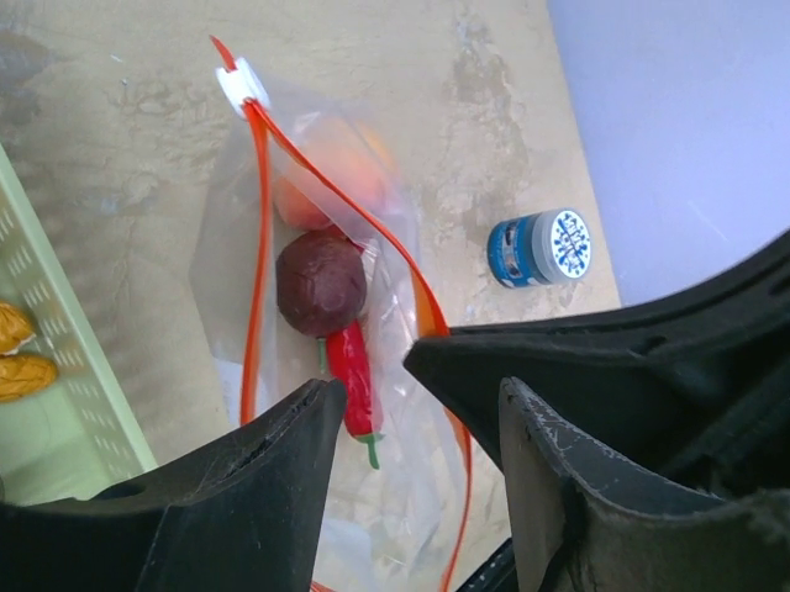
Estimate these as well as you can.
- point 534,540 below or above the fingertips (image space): below
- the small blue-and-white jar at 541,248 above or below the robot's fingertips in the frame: above
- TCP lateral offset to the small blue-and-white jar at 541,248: 8.8cm right
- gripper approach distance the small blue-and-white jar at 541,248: 24.6cm
